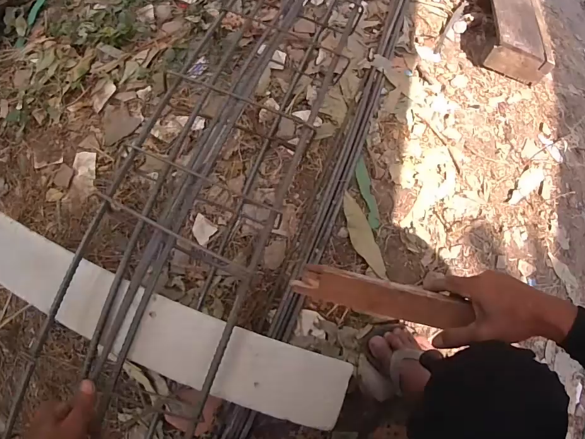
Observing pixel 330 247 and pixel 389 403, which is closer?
pixel 389 403

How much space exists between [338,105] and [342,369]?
1.846ft

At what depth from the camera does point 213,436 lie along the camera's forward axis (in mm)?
588

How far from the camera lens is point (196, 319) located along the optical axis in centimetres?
48.4

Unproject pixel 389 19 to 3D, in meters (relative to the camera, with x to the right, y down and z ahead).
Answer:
(0.253, -0.516, 0.892)

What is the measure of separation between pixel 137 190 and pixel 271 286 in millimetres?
320

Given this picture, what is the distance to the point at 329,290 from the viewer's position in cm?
46.4

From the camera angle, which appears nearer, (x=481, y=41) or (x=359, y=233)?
(x=359, y=233)

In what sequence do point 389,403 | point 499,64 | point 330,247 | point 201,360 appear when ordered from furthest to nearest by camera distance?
point 499,64 > point 330,247 > point 389,403 > point 201,360

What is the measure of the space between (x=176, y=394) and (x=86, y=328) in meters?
0.23

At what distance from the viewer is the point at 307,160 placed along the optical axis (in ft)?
2.55

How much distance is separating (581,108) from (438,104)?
0.50m

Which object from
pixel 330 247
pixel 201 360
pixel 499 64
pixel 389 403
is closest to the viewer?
pixel 201 360

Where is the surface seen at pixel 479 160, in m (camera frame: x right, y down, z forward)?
(0.432, -0.129, 0.815)

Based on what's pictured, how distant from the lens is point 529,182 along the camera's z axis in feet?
2.63

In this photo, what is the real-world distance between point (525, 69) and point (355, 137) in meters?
0.53

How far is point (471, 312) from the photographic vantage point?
41.9 centimetres

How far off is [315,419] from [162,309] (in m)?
0.24

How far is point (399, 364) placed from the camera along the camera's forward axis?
61.7 cm

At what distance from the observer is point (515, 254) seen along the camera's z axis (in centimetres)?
74.9

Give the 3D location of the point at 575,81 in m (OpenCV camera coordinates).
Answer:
(0.876, -0.405, 0.903)

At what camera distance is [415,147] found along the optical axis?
0.82 metres

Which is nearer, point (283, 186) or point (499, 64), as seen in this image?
point (283, 186)
